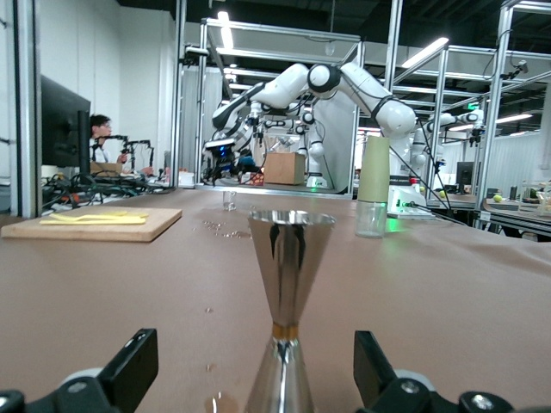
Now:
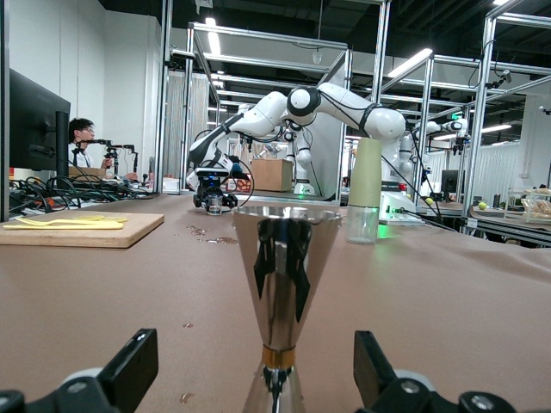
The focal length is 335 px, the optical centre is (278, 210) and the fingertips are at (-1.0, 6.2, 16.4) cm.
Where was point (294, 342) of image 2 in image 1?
[299, 320]
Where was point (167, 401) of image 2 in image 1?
[195, 369]
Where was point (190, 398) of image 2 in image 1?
[213, 368]
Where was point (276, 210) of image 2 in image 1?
[283, 214]
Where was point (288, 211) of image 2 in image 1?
[293, 215]
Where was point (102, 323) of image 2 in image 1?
[135, 308]
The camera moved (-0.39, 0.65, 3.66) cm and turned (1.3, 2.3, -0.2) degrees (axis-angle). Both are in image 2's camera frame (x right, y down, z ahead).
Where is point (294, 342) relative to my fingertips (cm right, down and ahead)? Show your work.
Same point in image 1: (299, 320)
Lens distortion: small
Without the rotation = (299, 320) rotated by (-1.3, -2.3, 0.2) degrees = (285, 328)
Shift in y = 328 − 342 = -14 px
Pixels from centre = 328 − 210 = 118 px
Depth = (focal length × move down − pixels from centre × move ahead) ÷ shift = (335 × 0.65 − 118 × 3.66) ÷ (-14) = (217.75 − 431.88) ÷ (-14) = -214.13 ÷ (-14) = 15.3 cm
Right of the camera = (x − centre x) × depth ÷ focal length = (294 − 278) × 15.3 ÷ 335 = 0.7 cm
Down from the camera = (y − centre y) × depth ÷ focal length = (342 − 210) × 15.3 ÷ 335 = 6.0 cm
From the fingertips = (right, down, depth) − fingertips = (0.7, 6.0, 15.3) − (-1.0, 6.2, 16.4) = (1.7, -0.2, -1.1) cm
Between the fingers? yes
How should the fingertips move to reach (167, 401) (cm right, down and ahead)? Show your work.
Same point in image 1: (195, 369)
Lens distortion: small
Without the rotation = (195, 369) rotated by (-1.3, -2.3, 0.2) degrees = (179, 380)
Shift in y = 380 − 401 = -21 px
Pixels from centre = 380 − 210 = 170 px
Depth = (focal length × move down − pixels from centre × move ahead) ÷ shift = (335 × 0.65 − 170 × 3.66) ÷ (-21) = (217.75 − 622.2) ÷ (-21) = -404.45 ÷ (-21) = 19.3 cm
Right of the camera ≈ -6.4 cm
Down from the camera ≈ 11.2 cm
From the fingertips = (right, down, depth) − fingertips = (-6.4, 11.2, 19.3) − (-1.0, 6.2, 16.4) = (-5.4, 5.0, 2.9) cm
Between the fingers? no
